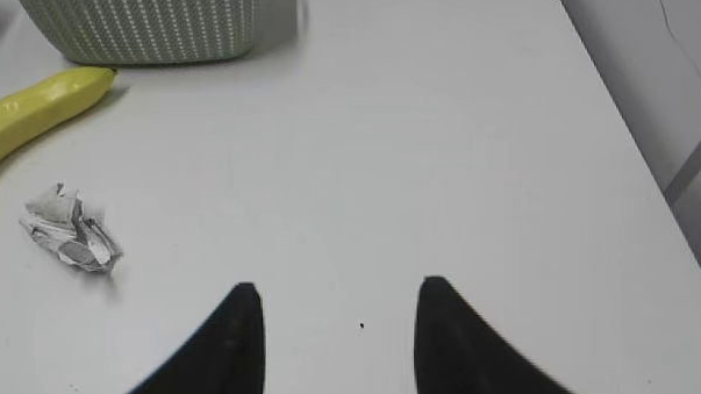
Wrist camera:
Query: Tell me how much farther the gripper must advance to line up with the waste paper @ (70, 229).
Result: Something like 0.261 m.
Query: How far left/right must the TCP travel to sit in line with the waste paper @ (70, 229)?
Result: For the waste paper @ (70, 229): 0.184 m to the left.
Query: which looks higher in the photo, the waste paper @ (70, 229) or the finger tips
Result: The waste paper @ (70, 229) is higher in the photo.
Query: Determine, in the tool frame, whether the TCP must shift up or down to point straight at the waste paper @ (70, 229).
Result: For pointing at the waste paper @ (70, 229), the required vertical shift in the end effector's frame is down.
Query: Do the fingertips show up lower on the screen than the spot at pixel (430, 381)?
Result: No.
